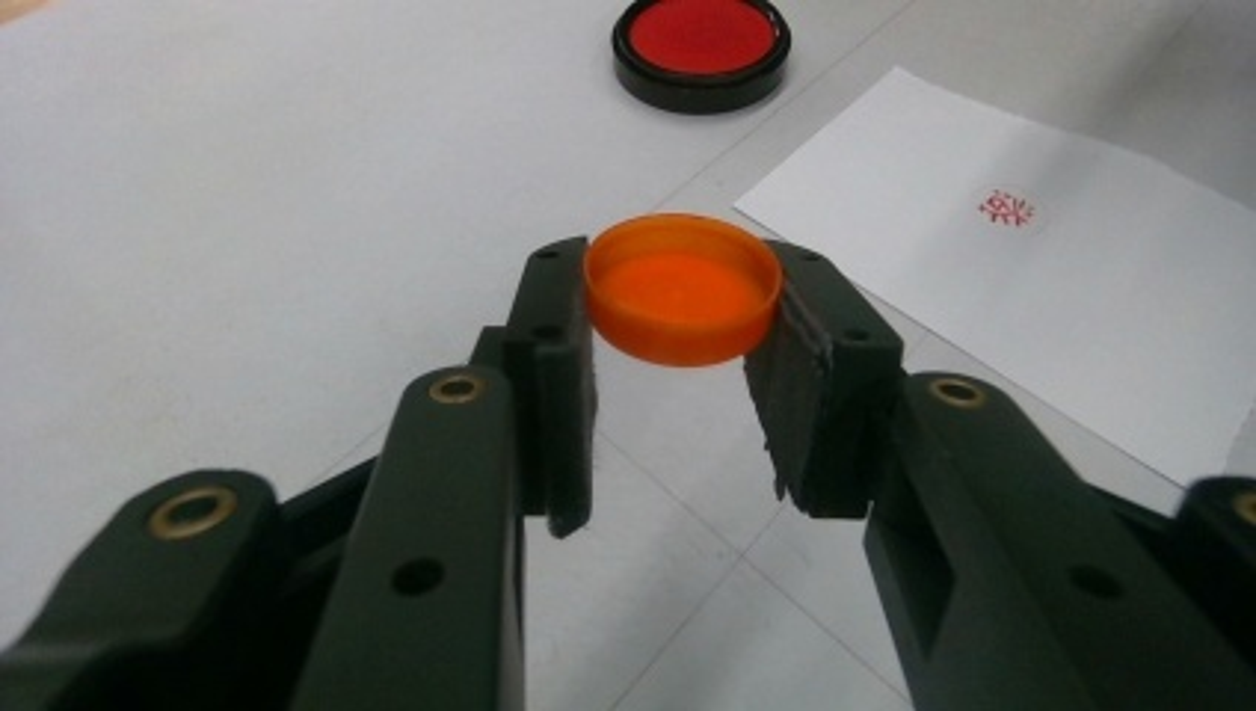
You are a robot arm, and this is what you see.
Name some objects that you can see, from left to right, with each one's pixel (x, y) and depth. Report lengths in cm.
red ink pad: [670, 54]; 24.1 cm
white paper sheet: [1106, 282]; 19.3 cm

